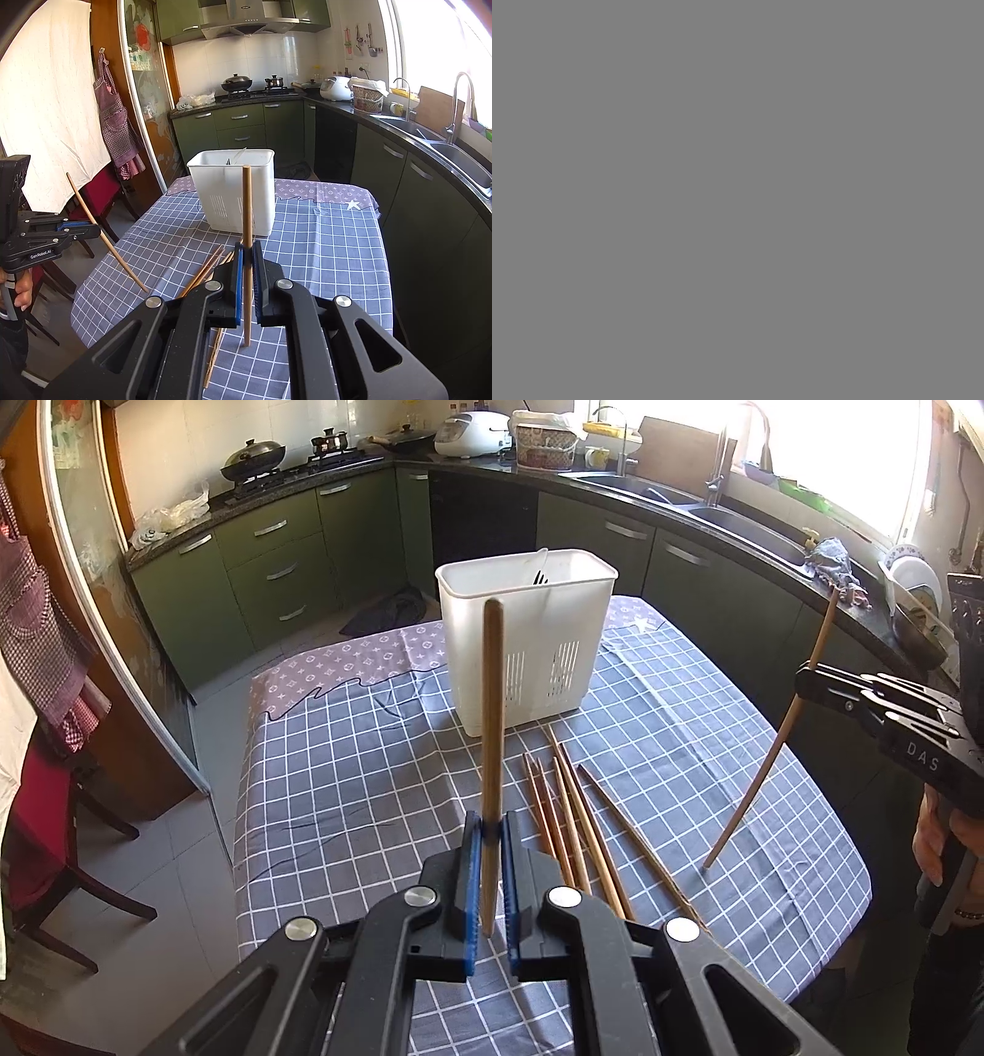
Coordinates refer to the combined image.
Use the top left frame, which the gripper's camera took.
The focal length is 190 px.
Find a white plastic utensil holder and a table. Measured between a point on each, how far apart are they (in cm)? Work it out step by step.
White plastic utensil holder: pixel (233, 190), depth ~ 31.4 cm
Table: pixel (323, 246), depth ~ 32.6 cm
Difference across the image ~ 19.3 cm
Depth difference = 32.6 - 31.4 = 1.2 cm
Straight-line distance = sqrt(difference across the image**2 + depth difference**2) = sqrt(19.3**2 + 1.2**2) = 19.3 cm
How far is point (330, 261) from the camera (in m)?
0.298
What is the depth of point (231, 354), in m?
0.197
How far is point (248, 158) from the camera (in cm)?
32.9
